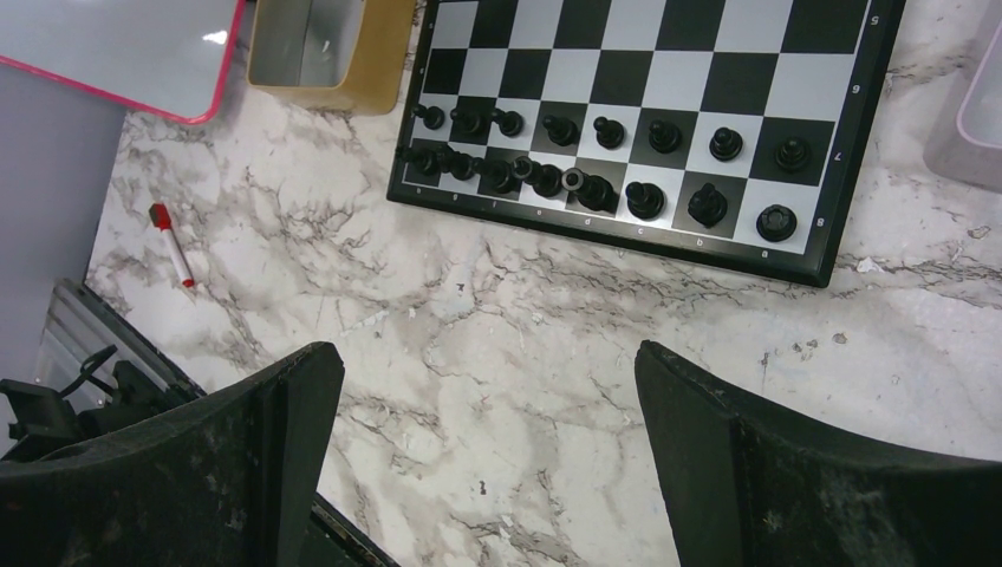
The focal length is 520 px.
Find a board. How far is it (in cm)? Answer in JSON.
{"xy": [760, 67], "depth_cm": 25.7}
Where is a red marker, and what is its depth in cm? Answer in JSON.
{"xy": [157, 212], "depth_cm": 53.5}
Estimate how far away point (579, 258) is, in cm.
31.9
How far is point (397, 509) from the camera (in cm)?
38.1
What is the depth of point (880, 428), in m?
0.24
